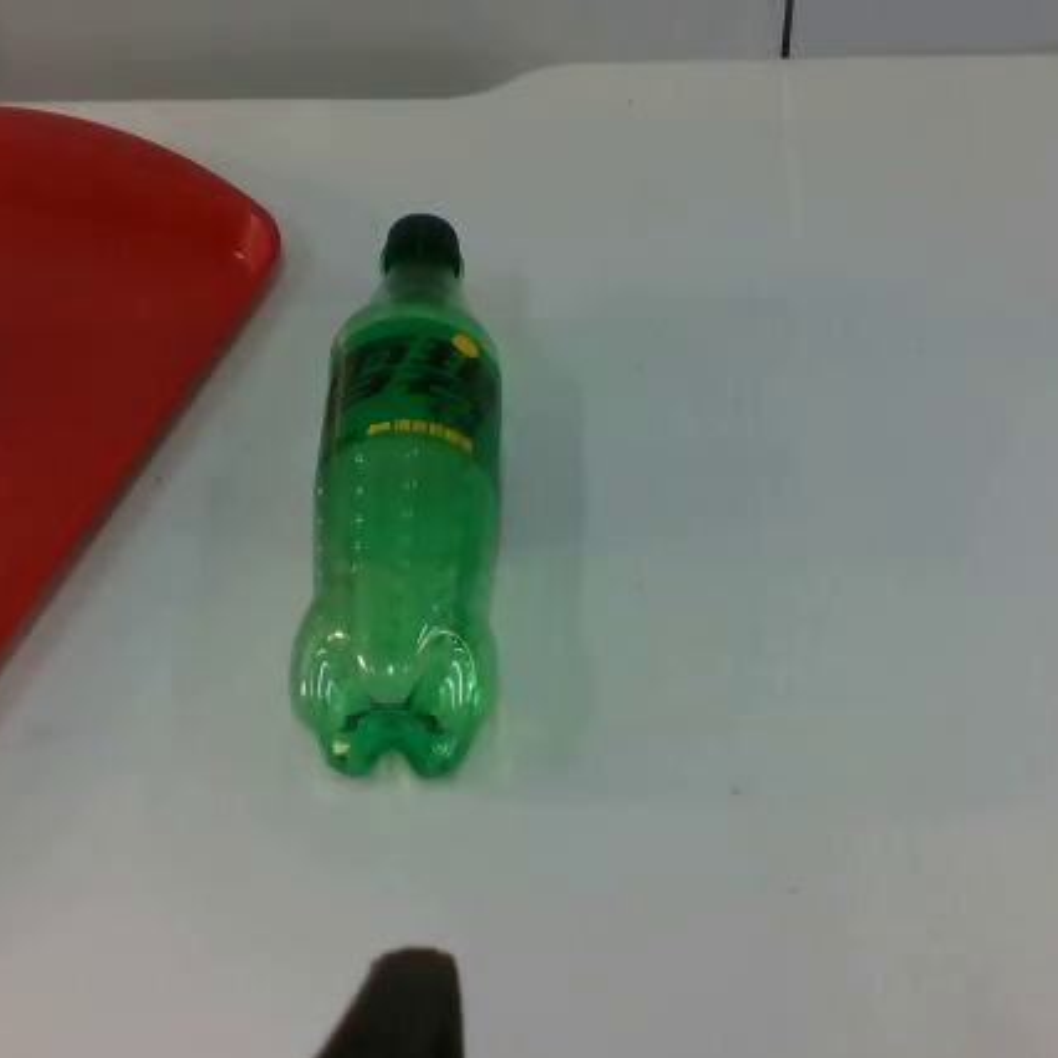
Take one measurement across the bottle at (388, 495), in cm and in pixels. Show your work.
Physical span ≈ 5.9 cm
Opposite edges: (316, 494), (498, 497)
Span in pixels = √((498 - 316)² + (497 - 494)²) = 182 px
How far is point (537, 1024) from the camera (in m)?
0.416
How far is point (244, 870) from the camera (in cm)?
45.0
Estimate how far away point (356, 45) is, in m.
0.731
